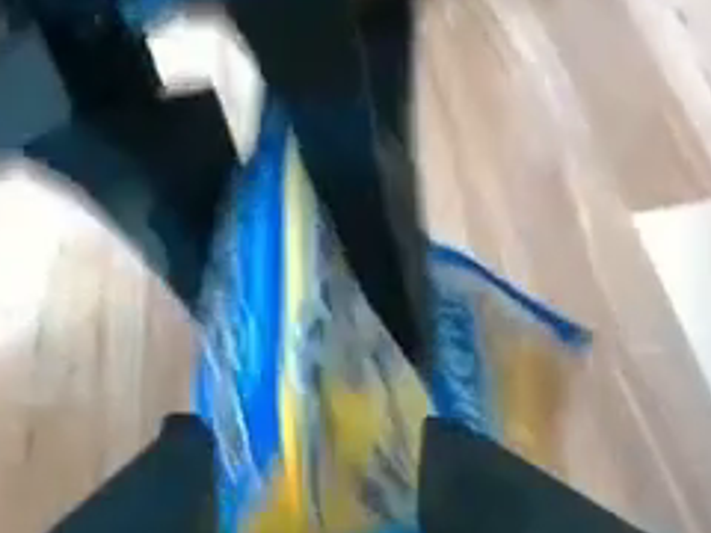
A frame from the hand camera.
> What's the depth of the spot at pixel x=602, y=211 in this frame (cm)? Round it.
The spot at pixel x=602, y=211 sits about 33 cm away.
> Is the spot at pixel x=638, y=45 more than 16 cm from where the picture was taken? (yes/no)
yes
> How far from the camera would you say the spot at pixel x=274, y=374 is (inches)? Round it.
Maybe 6 in.
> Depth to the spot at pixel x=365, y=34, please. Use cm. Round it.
Roughly 18 cm.
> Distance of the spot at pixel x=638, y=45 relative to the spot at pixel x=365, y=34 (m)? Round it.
About 0.23 m.
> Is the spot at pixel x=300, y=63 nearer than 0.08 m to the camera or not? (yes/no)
no
